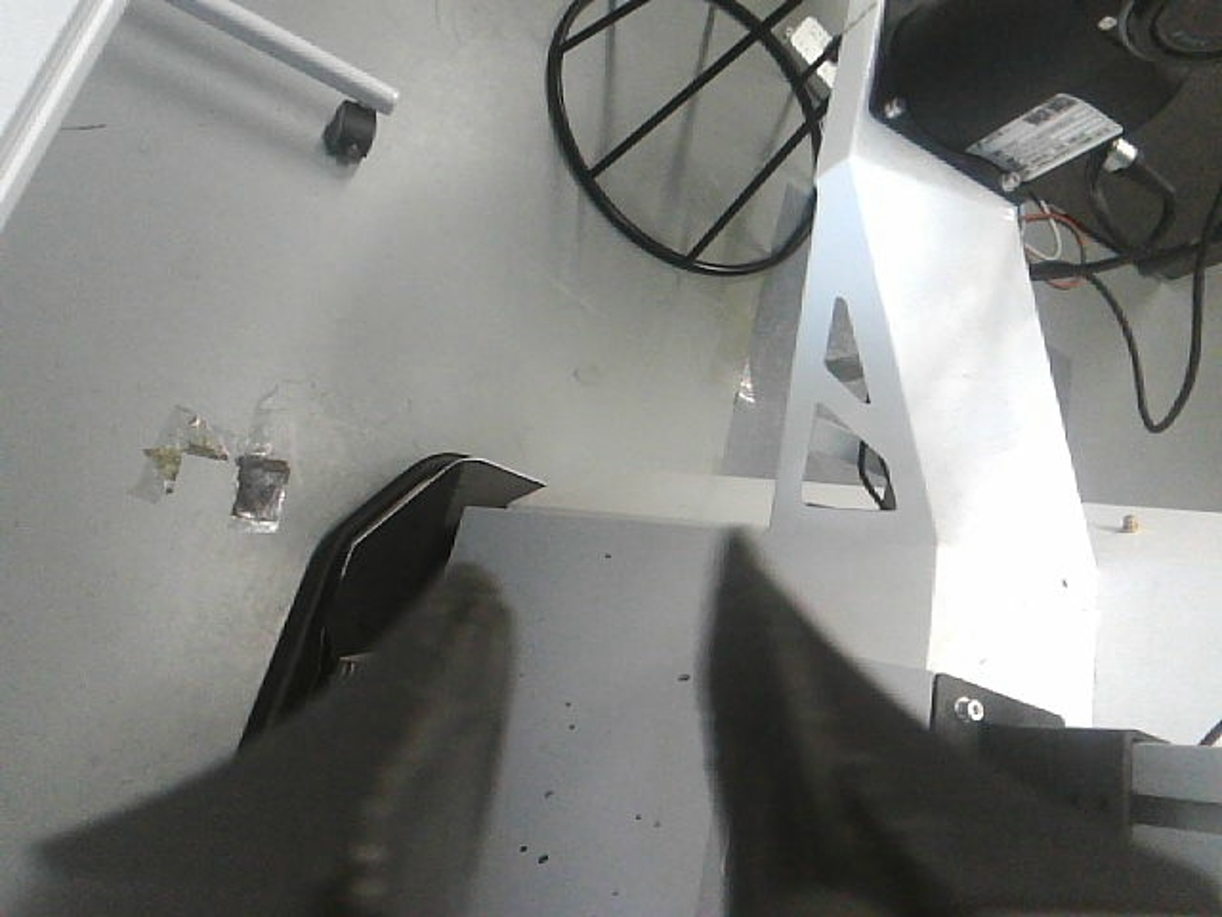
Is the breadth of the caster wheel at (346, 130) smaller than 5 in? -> Yes
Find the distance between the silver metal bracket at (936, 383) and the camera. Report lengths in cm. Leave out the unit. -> 46.6
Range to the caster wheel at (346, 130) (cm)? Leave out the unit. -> 108.0
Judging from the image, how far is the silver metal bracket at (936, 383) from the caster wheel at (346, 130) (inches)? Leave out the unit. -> 32.7
